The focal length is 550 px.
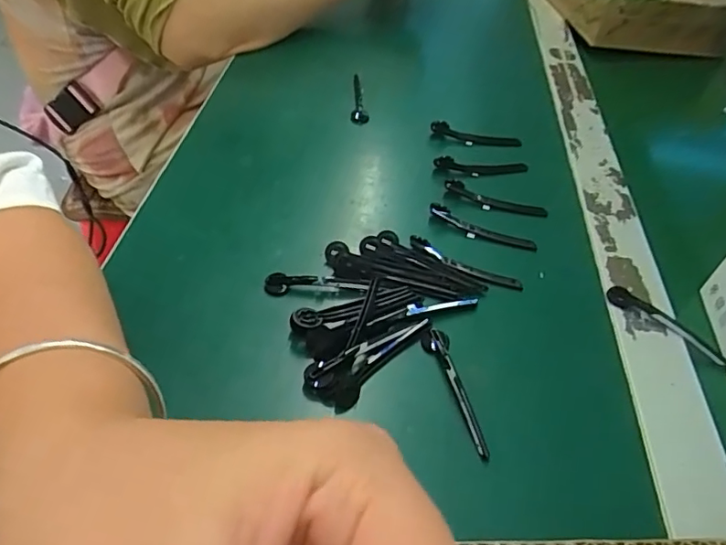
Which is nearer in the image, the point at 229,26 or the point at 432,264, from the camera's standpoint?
the point at 432,264

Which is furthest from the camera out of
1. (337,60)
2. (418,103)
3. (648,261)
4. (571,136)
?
(418,103)

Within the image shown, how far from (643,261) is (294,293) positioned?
229mm

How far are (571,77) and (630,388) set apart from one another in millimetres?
348

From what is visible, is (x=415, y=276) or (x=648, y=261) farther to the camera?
(x=648, y=261)

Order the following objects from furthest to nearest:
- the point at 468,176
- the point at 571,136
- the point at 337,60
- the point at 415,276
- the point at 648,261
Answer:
the point at 337,60
the point at 571,136
the point at 468,176
the point at 648,261
the point at 415,276

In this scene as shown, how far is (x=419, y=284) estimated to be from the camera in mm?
321

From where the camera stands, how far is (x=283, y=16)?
1.663ft

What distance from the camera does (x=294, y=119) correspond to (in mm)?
472

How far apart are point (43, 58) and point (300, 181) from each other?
17.12 inches

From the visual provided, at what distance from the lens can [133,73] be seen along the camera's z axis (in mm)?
647

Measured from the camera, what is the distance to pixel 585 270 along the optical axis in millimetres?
344

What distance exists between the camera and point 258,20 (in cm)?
48.4

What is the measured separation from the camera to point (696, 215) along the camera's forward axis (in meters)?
0.804

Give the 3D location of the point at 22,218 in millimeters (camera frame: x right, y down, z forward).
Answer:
(-152, -24, 244)

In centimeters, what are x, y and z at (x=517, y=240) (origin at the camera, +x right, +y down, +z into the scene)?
(10.2, -2.1, 35.8)

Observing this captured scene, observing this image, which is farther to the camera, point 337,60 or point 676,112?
point 676,112

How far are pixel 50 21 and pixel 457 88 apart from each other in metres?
0.475

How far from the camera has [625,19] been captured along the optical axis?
1.848 feet

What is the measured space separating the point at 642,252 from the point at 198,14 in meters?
0.397

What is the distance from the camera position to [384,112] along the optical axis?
657 millimetres

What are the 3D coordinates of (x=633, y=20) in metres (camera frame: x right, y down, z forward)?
(0.279, -0.260, 0.562)

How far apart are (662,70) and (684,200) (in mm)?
246
